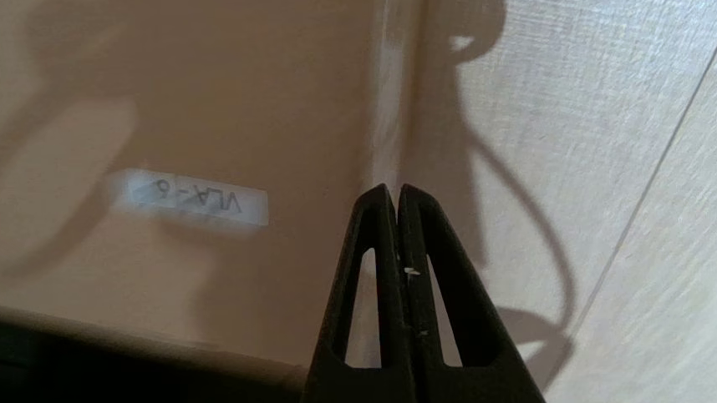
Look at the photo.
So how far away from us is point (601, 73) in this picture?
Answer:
24.3 cm
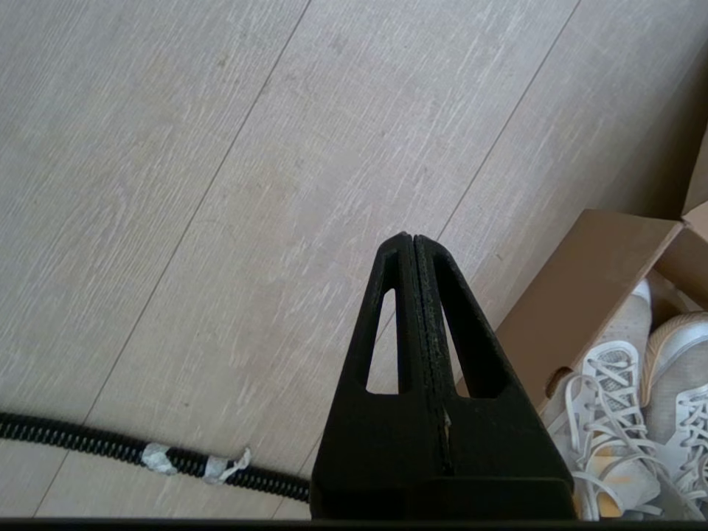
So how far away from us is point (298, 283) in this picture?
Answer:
45.3 cm
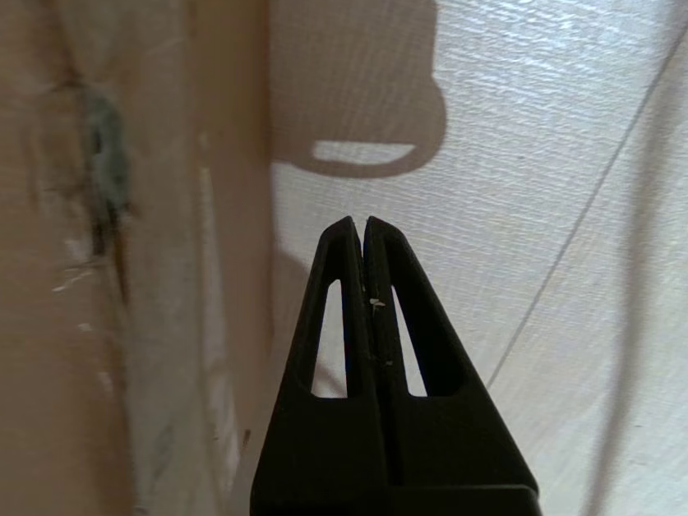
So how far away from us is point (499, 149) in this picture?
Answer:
20.7 cm
